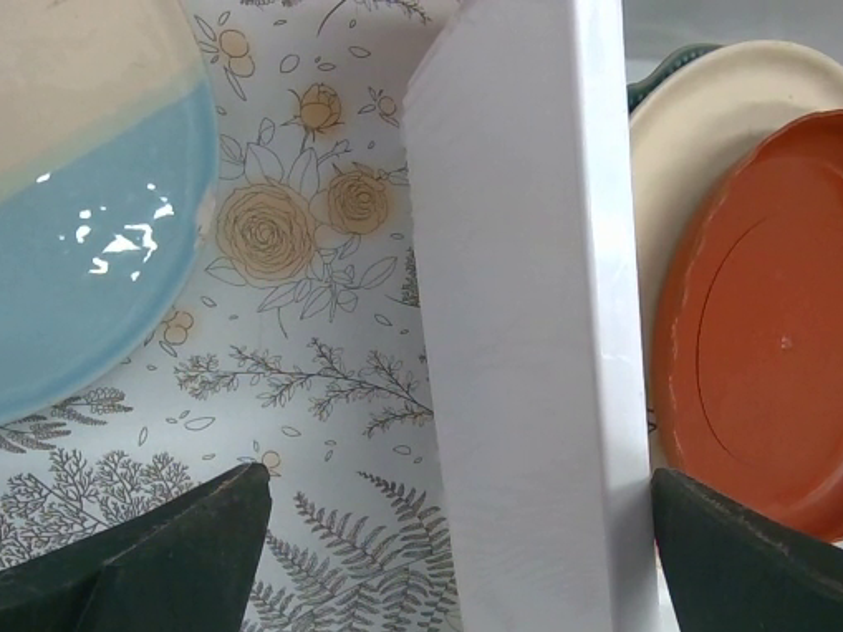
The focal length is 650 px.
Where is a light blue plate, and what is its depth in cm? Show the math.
Location: (67, 272)
Edges: (25, 164), (131, 349)
Span in pixels = sqrt((131 - 25)^2 + (349 - 164)^2) = 213 px
Actual span ≈ 7.3 cm
Distance = focal length * actual span / span in pixels = 650 * 7.3 / 213 = 22.3 cm
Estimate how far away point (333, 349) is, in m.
0.278
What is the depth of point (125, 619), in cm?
8.8
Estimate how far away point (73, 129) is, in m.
0.228
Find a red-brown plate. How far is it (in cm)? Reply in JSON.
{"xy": [802, 338], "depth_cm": 27.2}
